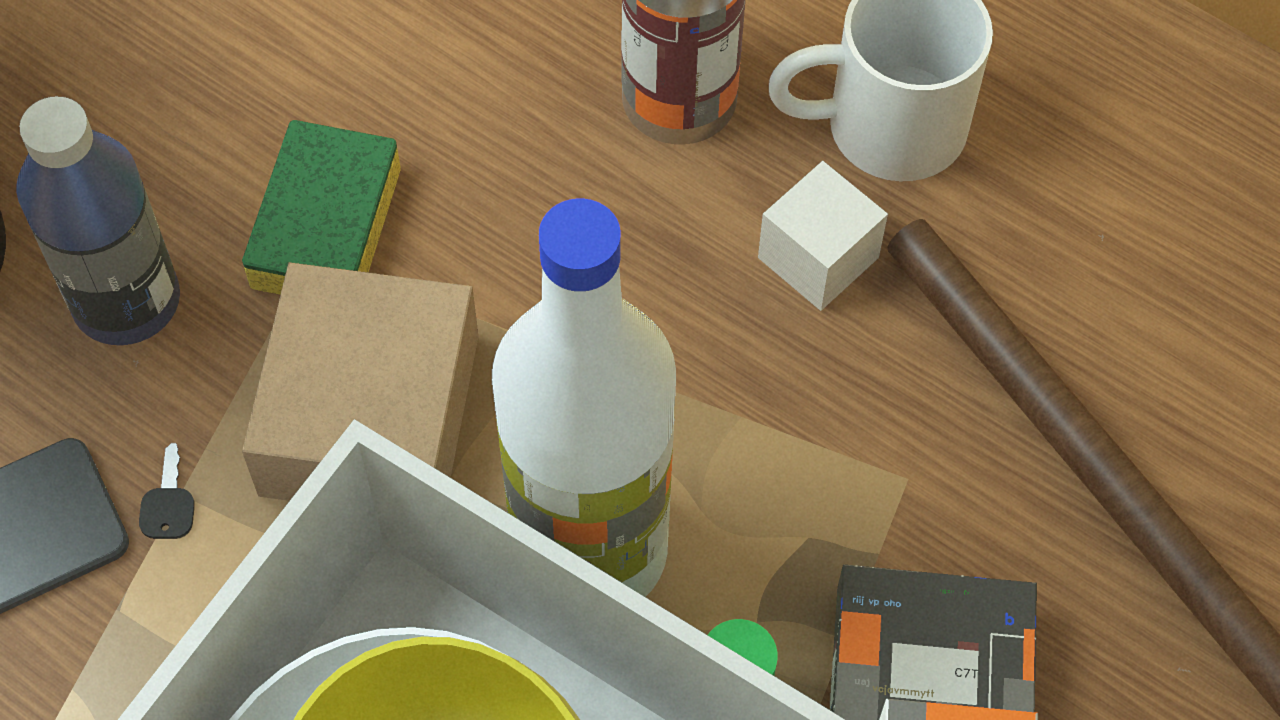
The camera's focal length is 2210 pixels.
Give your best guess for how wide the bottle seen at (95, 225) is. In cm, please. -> 6
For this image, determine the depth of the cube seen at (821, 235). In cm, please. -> 111
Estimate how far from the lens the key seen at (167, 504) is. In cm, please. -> 108
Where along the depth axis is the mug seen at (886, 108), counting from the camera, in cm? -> 112
